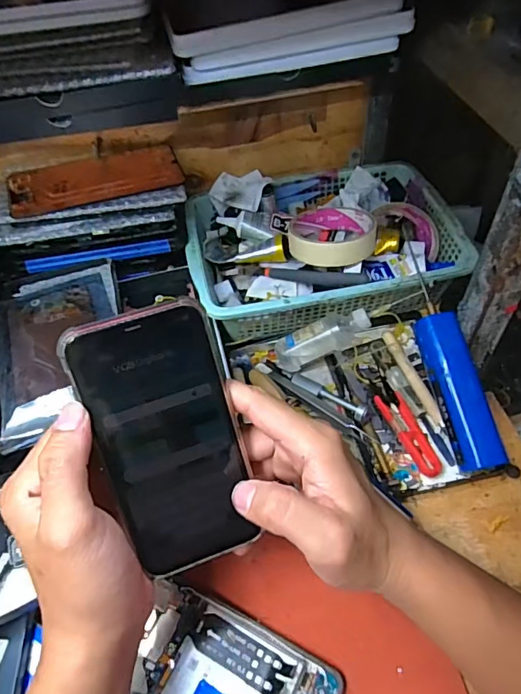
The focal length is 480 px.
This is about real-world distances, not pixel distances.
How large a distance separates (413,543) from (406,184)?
1.354 feet

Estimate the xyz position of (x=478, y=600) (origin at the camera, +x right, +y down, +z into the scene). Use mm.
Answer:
(119, 139, 262)

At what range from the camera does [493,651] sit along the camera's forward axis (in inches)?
10.10

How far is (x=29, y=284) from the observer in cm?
46.5

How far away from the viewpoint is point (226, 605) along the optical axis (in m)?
0.343

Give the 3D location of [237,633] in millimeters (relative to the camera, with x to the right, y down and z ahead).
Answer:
(-16, 196, 328)

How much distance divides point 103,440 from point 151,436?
0.025m

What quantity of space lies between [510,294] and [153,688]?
0.372m

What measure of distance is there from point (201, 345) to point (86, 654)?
0.160 metres

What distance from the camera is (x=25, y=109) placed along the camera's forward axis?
360 millimetres

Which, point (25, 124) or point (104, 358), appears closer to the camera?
point (104, 358)

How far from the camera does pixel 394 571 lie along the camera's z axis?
10.39 inches

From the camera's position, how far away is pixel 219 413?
269 mm

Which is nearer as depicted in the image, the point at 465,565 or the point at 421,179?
the point at 465,565

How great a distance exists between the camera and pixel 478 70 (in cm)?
38.0

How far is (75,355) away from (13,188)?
282mm

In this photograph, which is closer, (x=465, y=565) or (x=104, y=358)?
(x=104, y=358)

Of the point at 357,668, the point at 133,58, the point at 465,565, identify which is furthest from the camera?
the point at 133,58

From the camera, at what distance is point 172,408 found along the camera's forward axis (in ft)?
0.861

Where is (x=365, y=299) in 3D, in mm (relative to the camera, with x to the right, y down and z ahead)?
(101, -46, 465)

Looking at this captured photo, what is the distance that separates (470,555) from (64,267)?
43.5cm

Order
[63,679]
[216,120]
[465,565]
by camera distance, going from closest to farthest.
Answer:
1. [63,679]
2. [465,565]
3. [216,120]

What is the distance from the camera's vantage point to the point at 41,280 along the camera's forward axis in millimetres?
469
